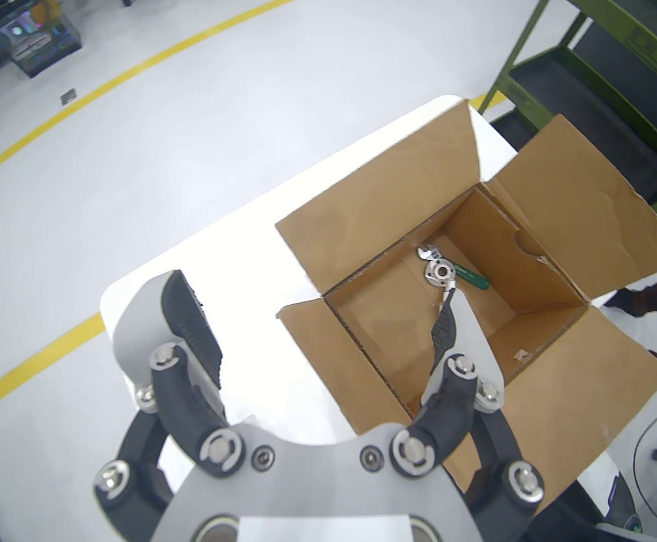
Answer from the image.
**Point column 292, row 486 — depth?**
5 cm

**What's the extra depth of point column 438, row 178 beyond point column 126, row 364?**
28 cm

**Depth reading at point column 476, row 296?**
50 cm

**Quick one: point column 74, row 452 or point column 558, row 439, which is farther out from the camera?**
Point column 74, row 452

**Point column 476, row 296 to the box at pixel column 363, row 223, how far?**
32 cm

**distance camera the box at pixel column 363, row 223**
33 cm

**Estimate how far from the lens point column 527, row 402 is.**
31 cm

